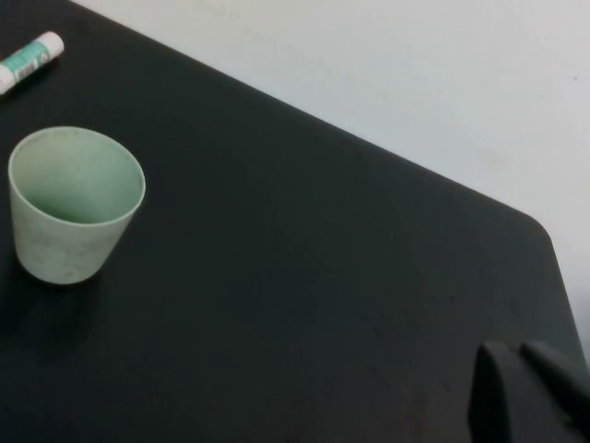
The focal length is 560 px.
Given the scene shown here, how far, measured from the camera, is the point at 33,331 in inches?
14.48

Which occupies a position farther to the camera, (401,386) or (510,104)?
(510,104)

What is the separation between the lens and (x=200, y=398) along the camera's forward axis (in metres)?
0.392

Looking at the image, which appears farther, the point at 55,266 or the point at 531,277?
the point at 531,277

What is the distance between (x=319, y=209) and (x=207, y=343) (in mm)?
205

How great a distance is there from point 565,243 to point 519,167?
0.542 ft

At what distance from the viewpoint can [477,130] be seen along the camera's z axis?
68.1 centimetres

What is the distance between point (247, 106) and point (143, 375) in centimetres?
33.9

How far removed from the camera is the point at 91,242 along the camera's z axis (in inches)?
13.94

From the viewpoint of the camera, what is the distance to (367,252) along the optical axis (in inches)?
22.21

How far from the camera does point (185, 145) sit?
53.9cm

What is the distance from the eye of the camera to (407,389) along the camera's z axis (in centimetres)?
48.1

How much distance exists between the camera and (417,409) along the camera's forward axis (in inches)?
18.61

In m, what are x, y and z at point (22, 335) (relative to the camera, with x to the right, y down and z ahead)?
(-0.171, 0.070, 0.363)

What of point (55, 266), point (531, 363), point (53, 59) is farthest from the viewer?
point (53, 59)

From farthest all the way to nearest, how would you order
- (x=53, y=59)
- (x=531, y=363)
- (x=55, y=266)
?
(x=53, y=59)
(x=55, y=266)
(x=531, y=363)

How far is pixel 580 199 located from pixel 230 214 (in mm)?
497

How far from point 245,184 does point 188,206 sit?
73mm

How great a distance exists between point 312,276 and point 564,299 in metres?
0.352

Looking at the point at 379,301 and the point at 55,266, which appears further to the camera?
the point at 379,301

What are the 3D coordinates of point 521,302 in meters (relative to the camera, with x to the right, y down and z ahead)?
(0.261, 0.083, 0.628)

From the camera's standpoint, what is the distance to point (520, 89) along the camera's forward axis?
25.13 inches

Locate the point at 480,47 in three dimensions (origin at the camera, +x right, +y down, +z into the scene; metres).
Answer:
(0.208, -0.195, 0.607)
